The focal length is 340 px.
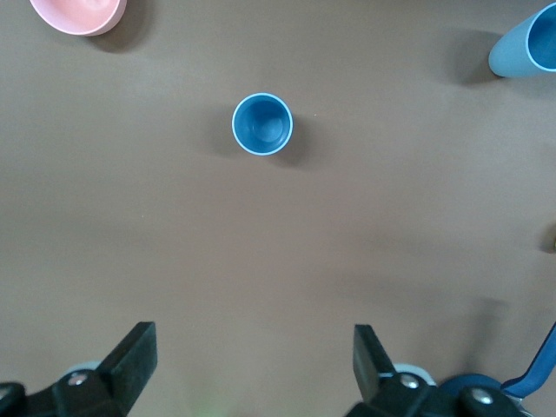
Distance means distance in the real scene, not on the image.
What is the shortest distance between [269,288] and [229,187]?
0.193 metres

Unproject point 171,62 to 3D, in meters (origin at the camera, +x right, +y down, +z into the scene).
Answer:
(-0.170, -0.230, 0.524)

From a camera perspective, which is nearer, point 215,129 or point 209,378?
point 215,129

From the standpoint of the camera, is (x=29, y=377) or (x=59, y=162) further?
(x=29, y=377)

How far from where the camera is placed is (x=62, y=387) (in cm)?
10.1

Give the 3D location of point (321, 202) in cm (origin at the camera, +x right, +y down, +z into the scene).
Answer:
(6.9, -1.2, 56.1)

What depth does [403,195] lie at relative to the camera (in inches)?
21.74

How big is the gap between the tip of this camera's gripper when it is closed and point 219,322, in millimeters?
488

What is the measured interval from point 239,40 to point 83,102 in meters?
0.273

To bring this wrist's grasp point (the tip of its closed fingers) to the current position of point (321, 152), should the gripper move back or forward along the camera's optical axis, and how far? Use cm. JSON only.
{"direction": "forward", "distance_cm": 38.0}

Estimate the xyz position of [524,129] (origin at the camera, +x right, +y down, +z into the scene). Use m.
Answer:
(0.382, -0.125, 0.521)

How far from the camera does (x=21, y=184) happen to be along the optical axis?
0.577m

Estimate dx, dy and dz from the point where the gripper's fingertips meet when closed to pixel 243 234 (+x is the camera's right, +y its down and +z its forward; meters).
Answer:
(-0.052, -0.018, 0.414)

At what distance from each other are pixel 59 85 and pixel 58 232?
0.820ft

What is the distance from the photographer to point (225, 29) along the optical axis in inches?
20.09

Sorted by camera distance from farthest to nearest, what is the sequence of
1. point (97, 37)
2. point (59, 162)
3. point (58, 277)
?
point (58, 277) > point (59, 162) > point (97, 37)

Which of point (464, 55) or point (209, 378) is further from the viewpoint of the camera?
point (209, 378)

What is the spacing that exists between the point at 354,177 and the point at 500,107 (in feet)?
0.814

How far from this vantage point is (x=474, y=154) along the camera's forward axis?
1.748 ft

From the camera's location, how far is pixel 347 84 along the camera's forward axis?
1.704 ft

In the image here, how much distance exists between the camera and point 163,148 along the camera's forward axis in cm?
55.3

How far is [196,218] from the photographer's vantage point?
1.889ft

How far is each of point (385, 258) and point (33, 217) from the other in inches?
24.44

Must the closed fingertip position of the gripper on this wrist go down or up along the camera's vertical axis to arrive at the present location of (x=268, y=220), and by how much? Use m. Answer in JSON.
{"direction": "up", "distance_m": 0.042}

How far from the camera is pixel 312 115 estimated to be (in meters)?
0.532

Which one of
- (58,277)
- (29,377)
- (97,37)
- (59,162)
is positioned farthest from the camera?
(29,377)

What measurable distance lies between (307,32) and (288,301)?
1.458ft
